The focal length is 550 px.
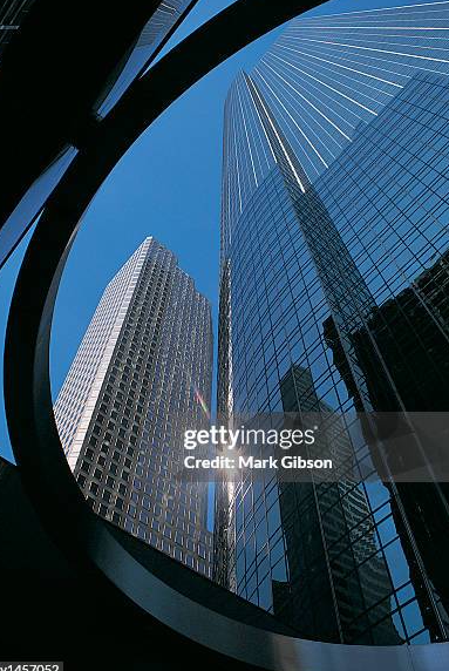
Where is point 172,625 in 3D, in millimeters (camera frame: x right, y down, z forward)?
(-786, 4419, 8395)

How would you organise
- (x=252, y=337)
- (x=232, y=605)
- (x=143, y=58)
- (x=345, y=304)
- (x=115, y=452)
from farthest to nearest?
1. (x=115, y=452)
2. (x=252, y=337)
3. (x=345, y=304)
4. (x=232, y=605)
5. (x=143, y=58)

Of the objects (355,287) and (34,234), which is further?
(355,287)

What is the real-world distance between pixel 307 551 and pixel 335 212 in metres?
39.1

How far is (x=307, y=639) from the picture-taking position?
31.2ft

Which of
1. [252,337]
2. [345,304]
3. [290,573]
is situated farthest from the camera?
[252,337]

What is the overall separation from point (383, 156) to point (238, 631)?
2142 inches

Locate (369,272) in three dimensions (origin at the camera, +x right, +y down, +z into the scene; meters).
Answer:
(11.27, -4.87, 42.32)

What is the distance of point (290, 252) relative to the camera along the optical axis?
49.0 m

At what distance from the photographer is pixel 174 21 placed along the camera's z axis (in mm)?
9154

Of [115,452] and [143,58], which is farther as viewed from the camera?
[115,452]

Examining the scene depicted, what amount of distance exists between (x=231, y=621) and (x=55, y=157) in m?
7.70

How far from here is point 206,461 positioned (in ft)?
221

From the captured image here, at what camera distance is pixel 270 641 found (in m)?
9.01

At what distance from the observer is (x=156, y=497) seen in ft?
260

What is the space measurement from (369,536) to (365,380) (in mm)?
10108

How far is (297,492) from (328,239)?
29.0 metres

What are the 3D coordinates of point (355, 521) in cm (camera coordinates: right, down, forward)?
(589, 832, 2464)

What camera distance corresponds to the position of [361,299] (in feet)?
131

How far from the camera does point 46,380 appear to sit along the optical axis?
31.1ft

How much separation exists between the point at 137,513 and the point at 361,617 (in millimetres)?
55444

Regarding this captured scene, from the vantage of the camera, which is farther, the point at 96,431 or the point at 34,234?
the point at 96,431

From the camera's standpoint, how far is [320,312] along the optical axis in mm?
36425
